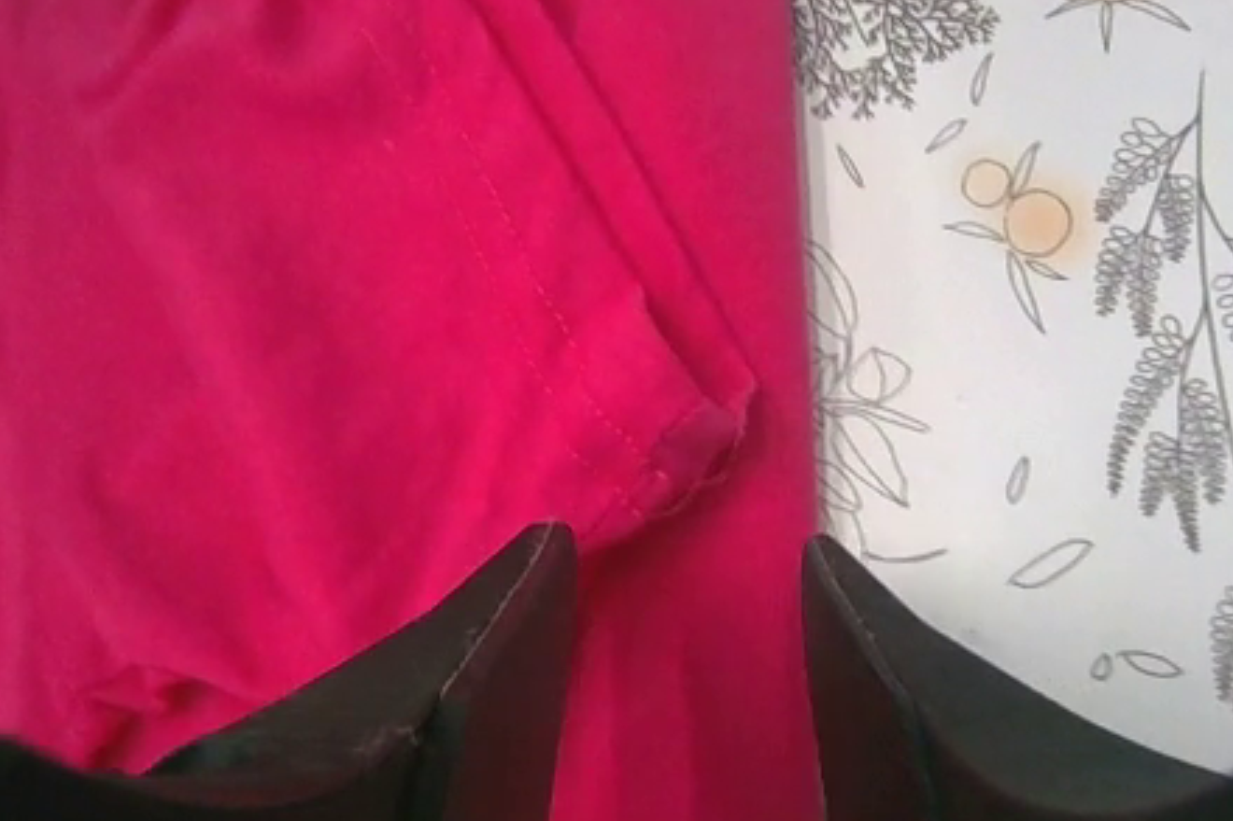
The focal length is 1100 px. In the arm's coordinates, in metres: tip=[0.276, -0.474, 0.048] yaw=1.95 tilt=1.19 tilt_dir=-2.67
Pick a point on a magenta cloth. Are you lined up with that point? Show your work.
Magenta cloth: at (309, 219)
Spot straight below the gripper: (707, 571)
Offset right in the picture ≈ -0.070 m
Offset up in the picture ≈ 0.063 m
Picture right, in the arm's axes = (cos(yaw), sin(yaw)) = (cos(1.95), sin(1.95)) = (-0.370, 0.929)
Picture up, in the arm's axes = (-sin(yaw), cos(yaw)) = (-0.929, -0.370)
Move = offset right * picture right + offset up * picture up = -0.070 * (-0.370, 0.929) + 0.063 * (-0.929, -0.370) = (-0.033, -0.088) m
Target = tip + move = (0.276, -0.474) + (-0.033, -0.088) = (0.243, -0.562) m
Length of the move = sqrt((-0.033)^2 + (-0.088)^2) = 0.094 m
Lined up (within 0.02 m)? 0.094 >= 0.02, so no
